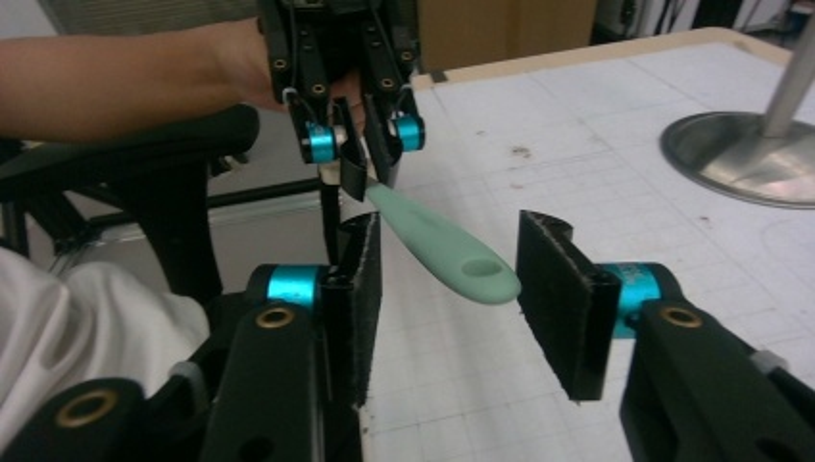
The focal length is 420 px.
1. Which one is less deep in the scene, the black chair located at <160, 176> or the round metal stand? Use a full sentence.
Between the black chair located at <160, 176> and the round metal stand, the one that comes first in depth is the round metal stand.
